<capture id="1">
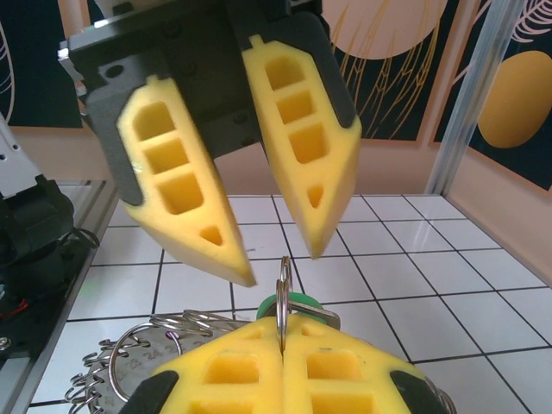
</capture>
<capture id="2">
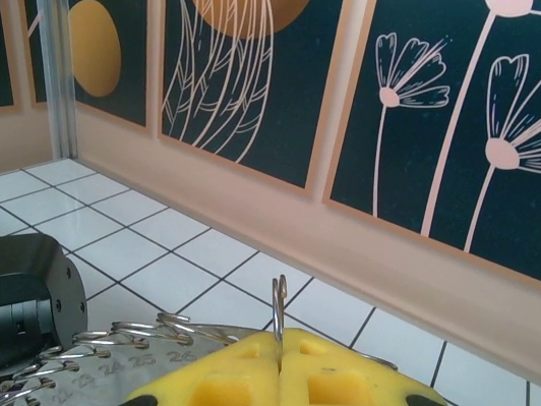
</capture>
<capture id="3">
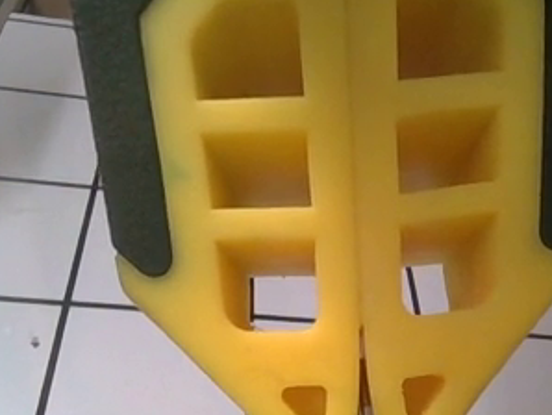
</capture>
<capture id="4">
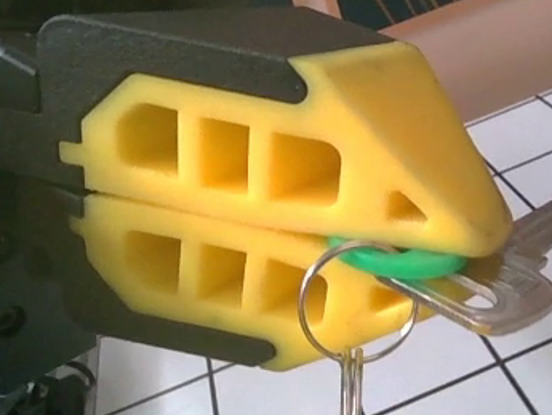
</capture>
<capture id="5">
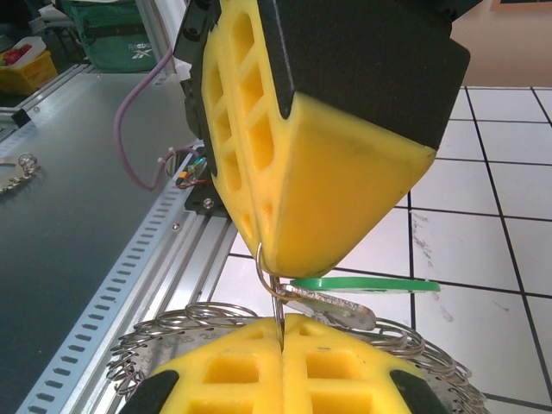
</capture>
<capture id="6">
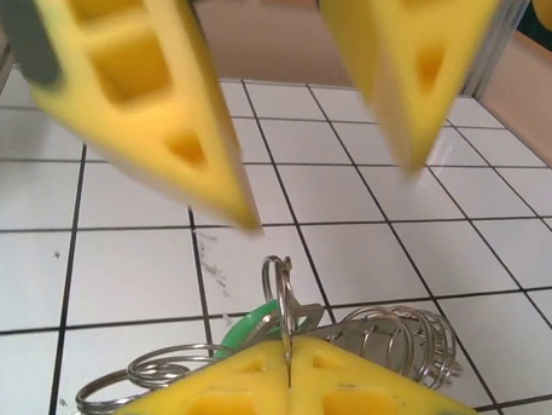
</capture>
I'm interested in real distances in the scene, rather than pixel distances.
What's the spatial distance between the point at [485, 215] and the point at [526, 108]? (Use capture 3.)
0.012 meters.

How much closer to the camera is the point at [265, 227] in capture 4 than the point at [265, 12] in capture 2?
0.471 meters.

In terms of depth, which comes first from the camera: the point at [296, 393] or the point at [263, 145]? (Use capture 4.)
The point at [263, 145].

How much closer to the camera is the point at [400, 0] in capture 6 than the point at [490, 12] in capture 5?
0.474 meters.

